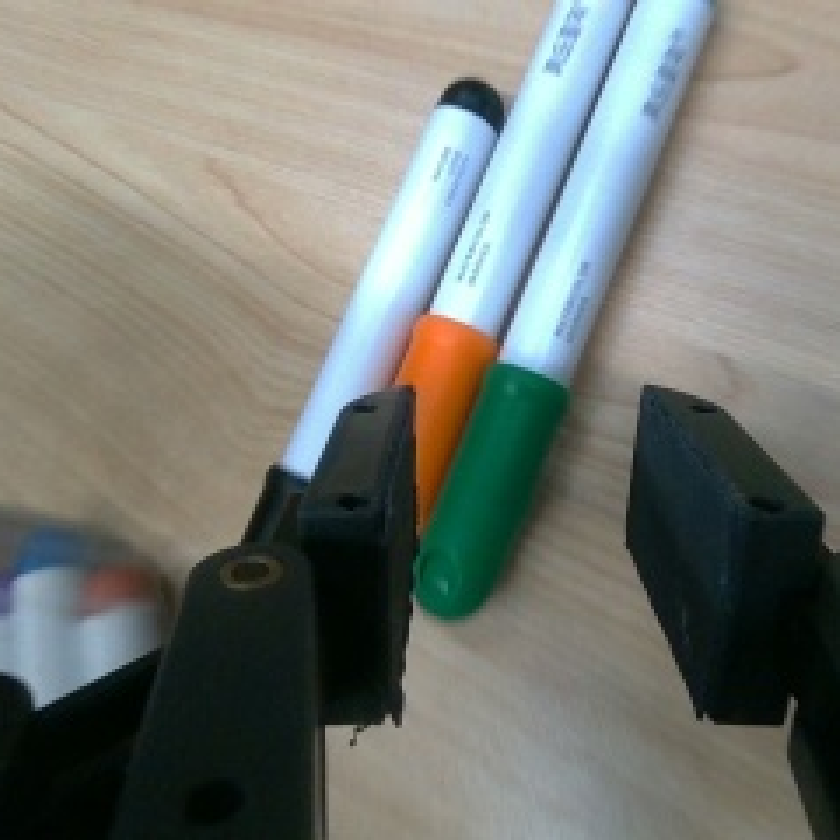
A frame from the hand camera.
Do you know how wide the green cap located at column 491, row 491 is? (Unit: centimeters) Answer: 1.6
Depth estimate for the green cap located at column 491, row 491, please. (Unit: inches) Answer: 5.3
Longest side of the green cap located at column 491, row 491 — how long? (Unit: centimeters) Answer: 4.6
